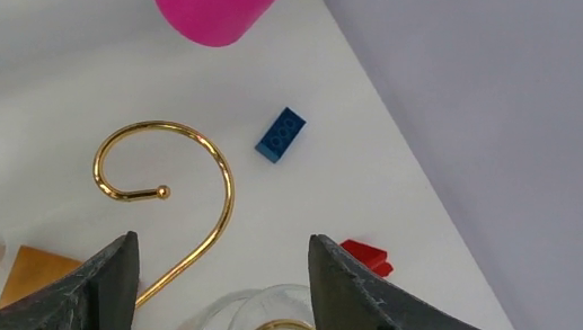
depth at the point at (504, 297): 0.66 meters
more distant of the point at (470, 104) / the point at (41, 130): the point at (470, 104)
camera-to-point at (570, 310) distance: 0.59 meters
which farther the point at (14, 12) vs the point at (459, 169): the point at (459, 169)
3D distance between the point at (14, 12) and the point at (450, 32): 0.50 meters
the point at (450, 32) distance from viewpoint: 0.59 meters
